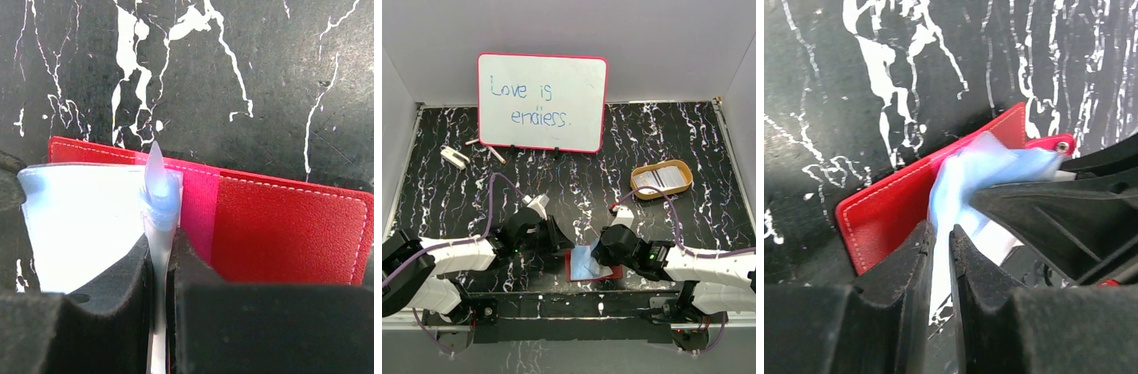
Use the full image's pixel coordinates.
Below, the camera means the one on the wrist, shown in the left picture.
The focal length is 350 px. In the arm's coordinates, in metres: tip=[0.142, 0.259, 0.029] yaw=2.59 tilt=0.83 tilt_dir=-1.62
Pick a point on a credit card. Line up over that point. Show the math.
Credit card: at (86, 215)
Spot straight below the gripper: (181, 226)
Offset right in the image ≈ -0.039 m
Offset up in the image ≈ 0.006 m
Image right, in the arm's axes = (cos(yaw), sin(yaw)) = (cos(2.59), sin(2.59)) = (-0.852, 0.524)
Image up, in the arm's axes = (-sin(yaw), cos(yaw)) = (-0.524, -0.852)
Move = offset right × image right + offset up × image up = -0.039 × (-0.852, 0.524) + 0.006 × (-0.524, -0.852) = (0.030, -0.026) m
Target = tip + move = (0.142, 0.259) + (0.030, -0.026) = (0.172, 0.233) m
Length of the move = √(0.030² + (-0.026)²) = 0.040 m
Lined up before the move (within 0.02 m)? 0.040 ≥ 0.02, so no
